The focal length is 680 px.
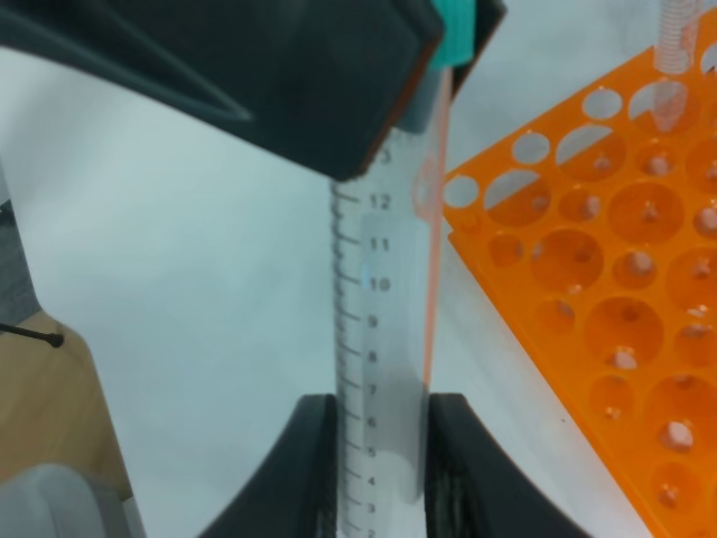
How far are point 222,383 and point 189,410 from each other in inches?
0.91

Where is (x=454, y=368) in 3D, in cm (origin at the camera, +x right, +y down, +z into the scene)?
(4.5, 4.8, 33.1)

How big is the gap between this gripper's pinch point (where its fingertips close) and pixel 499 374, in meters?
0.213

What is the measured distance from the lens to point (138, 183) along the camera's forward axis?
0.444 meters

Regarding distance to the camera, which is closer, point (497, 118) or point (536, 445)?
point (536, 445)

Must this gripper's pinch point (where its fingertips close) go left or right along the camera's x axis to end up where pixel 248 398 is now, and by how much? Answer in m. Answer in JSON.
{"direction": "left", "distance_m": 0.062}

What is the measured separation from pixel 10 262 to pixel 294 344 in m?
1.145

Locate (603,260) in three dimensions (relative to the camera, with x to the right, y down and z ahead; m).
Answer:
(0.107, -0.004, 0.303)

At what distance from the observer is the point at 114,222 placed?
0.439 metres

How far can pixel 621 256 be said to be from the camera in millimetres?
303

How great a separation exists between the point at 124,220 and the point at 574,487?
0.306 meters

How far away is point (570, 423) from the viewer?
0.306 meters

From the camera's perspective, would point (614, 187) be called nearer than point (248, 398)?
Yes

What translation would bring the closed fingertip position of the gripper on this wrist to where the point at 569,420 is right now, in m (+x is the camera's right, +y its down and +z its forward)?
(0.091, 0.037, 0.186)

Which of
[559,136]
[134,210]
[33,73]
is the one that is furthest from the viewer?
[33,73]

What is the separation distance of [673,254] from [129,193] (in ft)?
1.058

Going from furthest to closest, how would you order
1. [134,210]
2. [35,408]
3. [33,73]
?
[35,408] → [33,73] → [134,210]

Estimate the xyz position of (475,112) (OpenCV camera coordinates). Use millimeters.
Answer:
(64, -88, 383)

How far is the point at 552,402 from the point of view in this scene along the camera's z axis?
0.311m

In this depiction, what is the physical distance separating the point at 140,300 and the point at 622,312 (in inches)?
10.60

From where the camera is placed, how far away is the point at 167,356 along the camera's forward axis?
0.390m

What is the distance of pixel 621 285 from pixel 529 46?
0.159m

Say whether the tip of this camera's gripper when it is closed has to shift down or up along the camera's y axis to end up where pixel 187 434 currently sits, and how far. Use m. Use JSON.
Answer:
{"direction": "down", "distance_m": 0.058}

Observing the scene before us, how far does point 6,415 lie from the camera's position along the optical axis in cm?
85.2

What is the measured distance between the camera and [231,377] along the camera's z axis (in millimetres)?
371

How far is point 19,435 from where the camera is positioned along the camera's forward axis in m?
0.832
